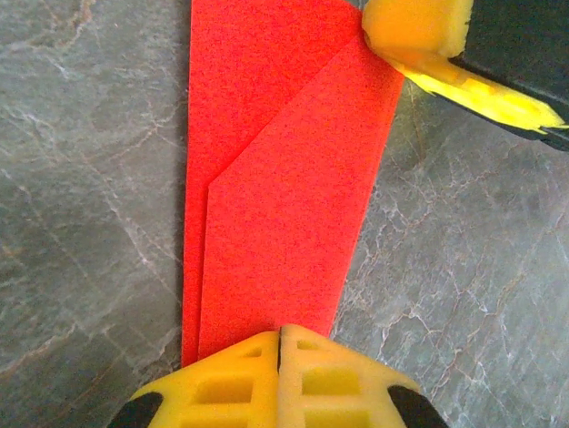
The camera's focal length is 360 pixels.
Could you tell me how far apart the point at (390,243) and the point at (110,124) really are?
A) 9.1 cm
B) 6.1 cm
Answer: A)
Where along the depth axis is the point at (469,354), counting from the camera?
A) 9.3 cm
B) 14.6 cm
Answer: B)
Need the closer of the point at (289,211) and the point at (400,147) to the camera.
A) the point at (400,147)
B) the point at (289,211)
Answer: B)
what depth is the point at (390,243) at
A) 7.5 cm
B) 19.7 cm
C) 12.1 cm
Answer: C)
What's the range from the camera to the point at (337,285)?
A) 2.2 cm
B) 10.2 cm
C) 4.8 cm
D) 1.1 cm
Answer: B)
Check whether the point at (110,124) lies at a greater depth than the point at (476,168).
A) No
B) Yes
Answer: A)
